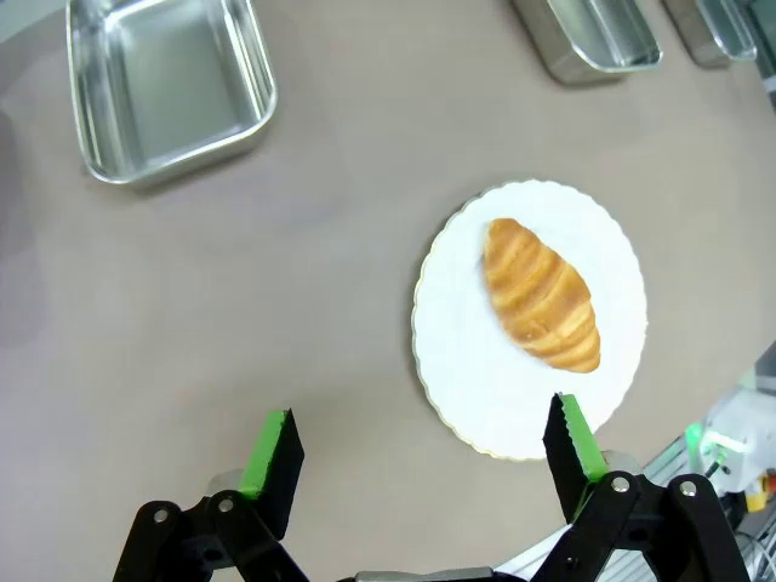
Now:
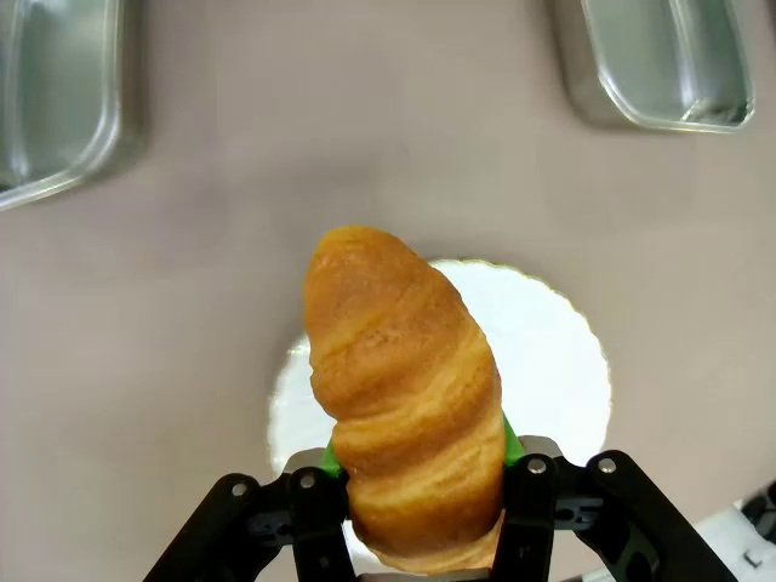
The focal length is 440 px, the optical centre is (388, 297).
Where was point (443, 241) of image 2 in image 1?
[501, 174]
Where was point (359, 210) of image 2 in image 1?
[443, 160]
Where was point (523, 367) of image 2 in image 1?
[577, 253]
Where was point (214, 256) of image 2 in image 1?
[343, 211]
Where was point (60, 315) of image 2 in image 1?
[192, 297]
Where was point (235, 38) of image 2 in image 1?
[326, 52]
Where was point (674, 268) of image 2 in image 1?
[645, 172]
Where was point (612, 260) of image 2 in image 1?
[605, 172]
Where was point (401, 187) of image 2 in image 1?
[466, 141]
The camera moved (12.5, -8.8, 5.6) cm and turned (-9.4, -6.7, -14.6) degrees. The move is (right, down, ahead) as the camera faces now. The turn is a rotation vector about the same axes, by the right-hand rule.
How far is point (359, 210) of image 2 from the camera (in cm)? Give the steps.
Match in image 1: (443, 160)
Lens distortion: small
Corrected for the turn = (443, 160) rotated by (9.4, 6.7, 14.6) degrees = (547, 99)
Shift in x = 547 − 359 = 188 px
Pixels from centre = 547 − 388 = 159 px
Depth = (focal length × move right − pixels from centre × move ahead) / shift = (440 × 12.5 − 159 × 5.6) / 188 = (5500 − 890.4) / 188 = 4609.6 / 188 = 24.5 cm
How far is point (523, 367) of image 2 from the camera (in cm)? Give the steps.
Match in image 1: (577, 253)
Lens distortion: too large to triangulate
Depth ≈ 26.0 cm
